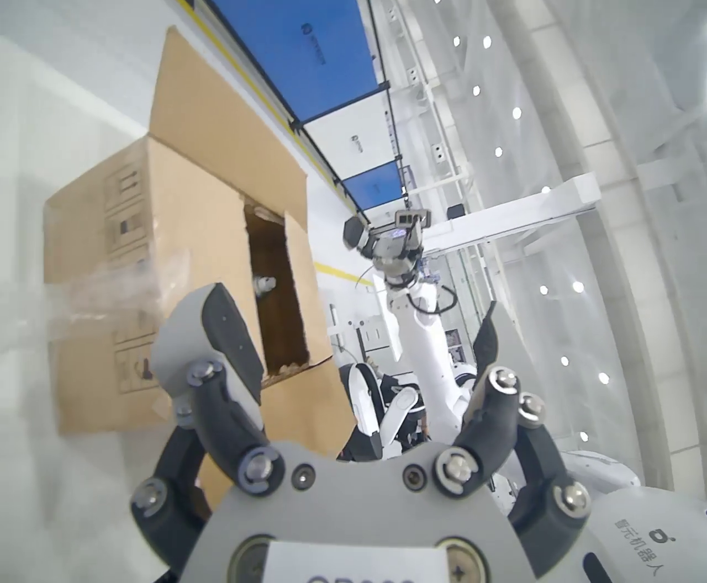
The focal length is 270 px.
Which has the lower depth value, point (405, 435) or the box near (166, 221)?
=> the box near (166, 221)
Depth to point (513, 160), please.
=> about 723 centimeters
depth from camera for point (173, 222)
=> about 21 centimeters
